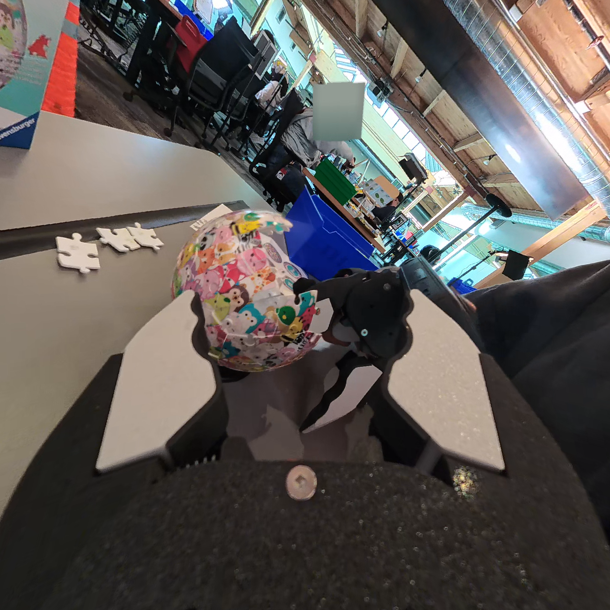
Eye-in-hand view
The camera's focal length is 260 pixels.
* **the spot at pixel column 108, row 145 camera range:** 33.3 cm
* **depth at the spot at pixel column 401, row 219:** 471.4 cm
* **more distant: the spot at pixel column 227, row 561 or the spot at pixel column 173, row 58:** the spot at pixel column 173, row 58
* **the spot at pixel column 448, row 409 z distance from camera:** 6.7 cm
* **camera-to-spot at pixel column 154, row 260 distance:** 25.6 cm
